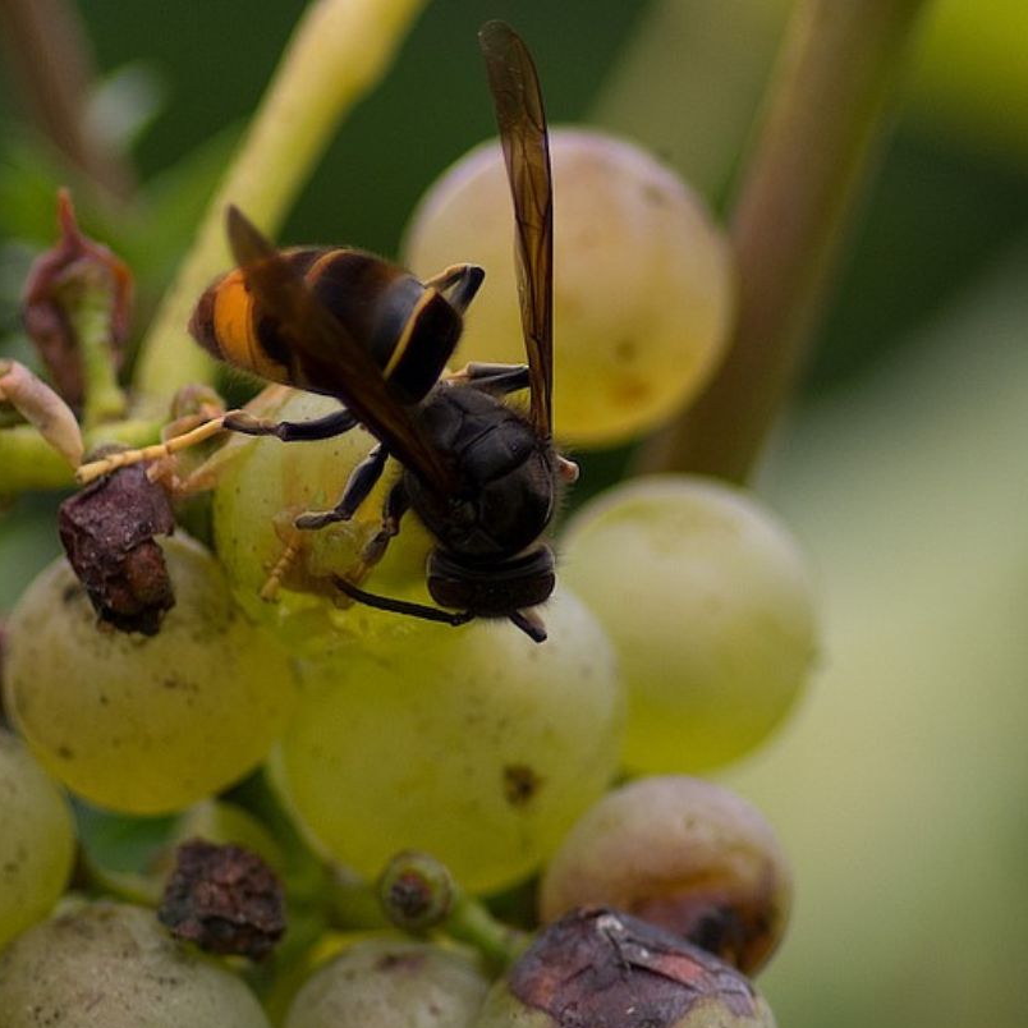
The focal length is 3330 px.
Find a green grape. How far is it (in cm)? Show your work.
Position in the image: (454, 746)
Opposite edges: (280, 790), (619, 702)
Size in pixels = √((619 - 280)² + (790 - 702)²) = 350 px
Physical size ≈ 1.6 cm
Depth = focal length × physical size / size in pixels = 3330 × 1.6 / 350 = 15.2 cm
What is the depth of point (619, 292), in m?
0.17
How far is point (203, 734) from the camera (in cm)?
14.5
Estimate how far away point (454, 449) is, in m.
0.15
